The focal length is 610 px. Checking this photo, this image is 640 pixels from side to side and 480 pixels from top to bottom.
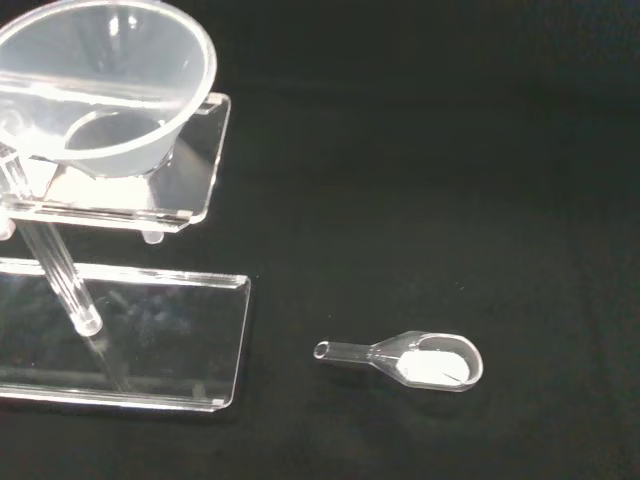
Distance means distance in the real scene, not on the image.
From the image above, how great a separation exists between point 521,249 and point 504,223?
26 mm

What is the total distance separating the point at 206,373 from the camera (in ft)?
1.27

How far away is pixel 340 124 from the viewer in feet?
1.75

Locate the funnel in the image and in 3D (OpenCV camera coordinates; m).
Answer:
(106, 85), at (-0.092, -0.066, 0.261)

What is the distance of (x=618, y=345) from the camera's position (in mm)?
417

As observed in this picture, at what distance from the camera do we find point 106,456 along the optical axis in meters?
0.35

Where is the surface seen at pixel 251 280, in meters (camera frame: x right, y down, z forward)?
(-0.051, 0.028, 0.432)

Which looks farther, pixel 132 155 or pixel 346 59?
pixel 346 59

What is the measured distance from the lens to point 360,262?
0.45 meters

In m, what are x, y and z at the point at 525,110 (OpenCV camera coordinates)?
(0.183, -0.118, 0.556)

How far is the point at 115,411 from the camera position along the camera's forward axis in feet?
1.22

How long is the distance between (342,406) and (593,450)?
0.15 meters

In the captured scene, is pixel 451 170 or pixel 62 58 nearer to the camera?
pixel 62 58

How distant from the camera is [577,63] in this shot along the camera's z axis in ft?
1.97

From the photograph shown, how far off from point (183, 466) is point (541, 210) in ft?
1.06

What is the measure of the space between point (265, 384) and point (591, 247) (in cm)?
26.7

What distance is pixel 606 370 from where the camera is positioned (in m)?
0.41

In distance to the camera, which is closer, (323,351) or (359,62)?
(323,351)
